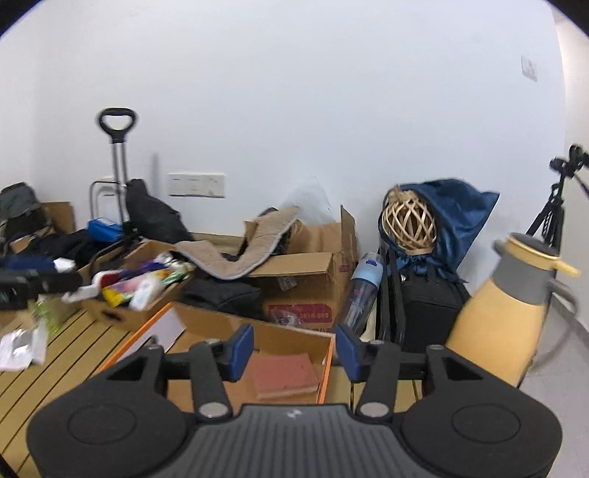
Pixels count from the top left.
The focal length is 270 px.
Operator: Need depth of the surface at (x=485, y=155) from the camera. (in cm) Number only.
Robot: 74.3
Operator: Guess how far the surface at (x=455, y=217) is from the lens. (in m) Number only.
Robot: 0.679
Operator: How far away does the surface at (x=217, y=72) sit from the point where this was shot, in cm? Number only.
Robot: 77.4
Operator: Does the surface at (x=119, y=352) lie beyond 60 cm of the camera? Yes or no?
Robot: no
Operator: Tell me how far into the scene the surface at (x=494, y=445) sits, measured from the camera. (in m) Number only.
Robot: 0.036
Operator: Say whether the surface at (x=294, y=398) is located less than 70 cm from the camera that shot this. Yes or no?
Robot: yes
